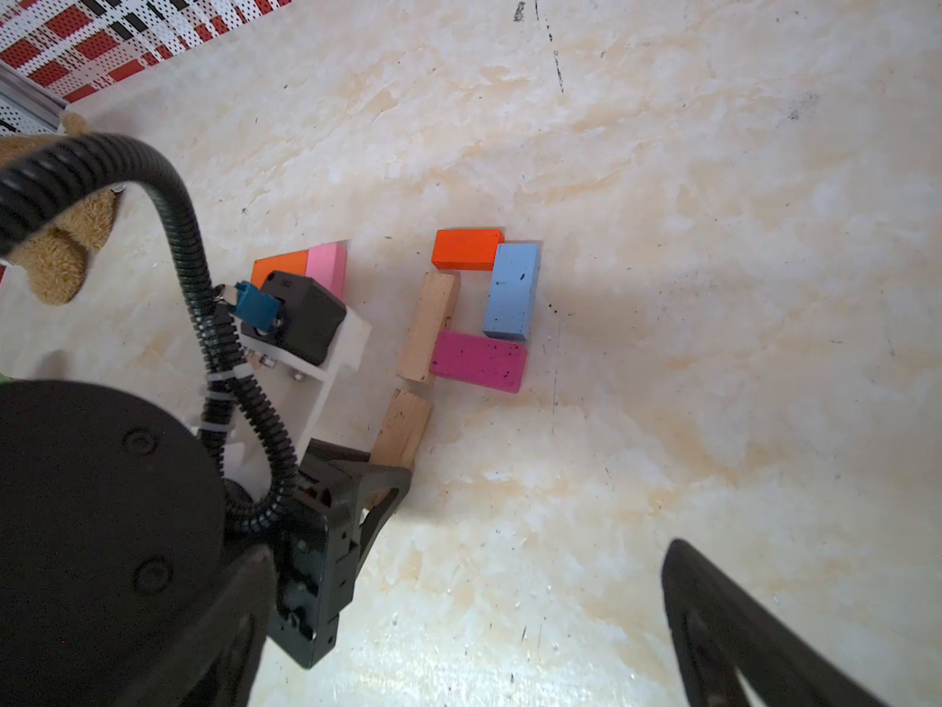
Please report the distance between the lens and the light blue block at (512, 291). Reply in plain English. -> Along the camera's viewing axis, the light blue block at (512, 291) is 26.4 cm out.
Please report the distance between the lens and the orange block at (467, 247). Reply in plain English. -> Along the camera's viewing axis, the orange block at (467, 247) is 28.8 cm out.
Please report the distance between the lens and the tan block at (430, 328). Reply in plain English. -> Along the camera's viewing axis, the tan block at (430, 328) is 28.0 cm out.
Please report the distance between the lens and the magenta block at (475, 362). Reply in plain English. -> Along the camera's viewing axis, the magenta block at (475, 362) is 26.0 cm out.
Is the tan block at (430, 328) further left than the gripper is? (Y/N) -> Y.
What left-right and up-down translation of the end effector aligns it with the light blue block at (512, 291), leaving depth alone? Reply in plain English. -> The sideways and vertical offset from the gripper's axis to the light blue block at (512, 291) is 3.3 cm to the right and 0.1 cm up.
How far must the arm move sideways so the gripper is aligned with the orange block at (467, 247)? Reply in plain English. -> The left/right displacement of the orange block at (467, 247) relative to the tool tip is 0.3 cm to the right.
Tell me the sideways offset of the magenta block at (475, 362) relative to the end effector. Reply in plain English. -> The left/right gap between the gripper fingers and the magenta block at (475, 362) measures 0.9 cm to the right.
